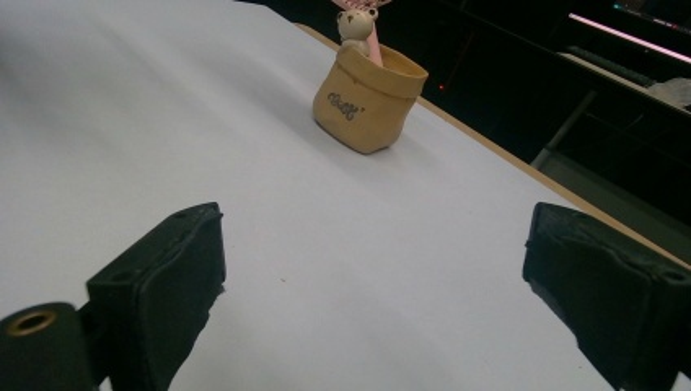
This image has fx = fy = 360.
tan sack-shaped pot pixel	(370, 96)
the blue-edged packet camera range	no blue-edged packet in view
